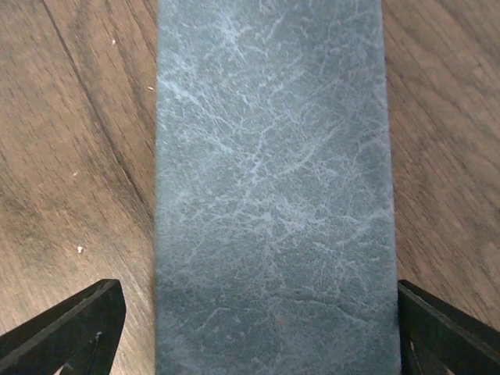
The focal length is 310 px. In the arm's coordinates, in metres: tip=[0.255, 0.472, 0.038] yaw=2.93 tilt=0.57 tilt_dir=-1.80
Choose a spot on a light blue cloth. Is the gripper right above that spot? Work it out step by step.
Light blue cloth: pixel (276, 254)
Where the gripper would land: (253, 297)
Error right in the image ≈ 0.006 m
Error up in the image ≈ 0.016 m
Image right, in the arm's axes = (cos(yaw), sin(yaw)) = (cos(2.93), sin(2.93)) = (-0.978, 0.210)
Image up, in the arm's axes = (-sin(yaw), cos(yaw)) = (-0.210, -0.978)
Move = error right * image right + error up * image up = 0.006 * (-0.978, 0.210) + 0.016 * (-0.210, -0.978) = (-0.009, -0.014) m
Goal = tip + move = (0.255, 0.472) + (-0.009, -0.014) = (0.246, 0.458) m
Length of the move = sqrt((-0.009)^2 + (-0.014)^2) = 0.017 m
Lined up (within 0.02 m)? 0.017 < 0.02, so yes
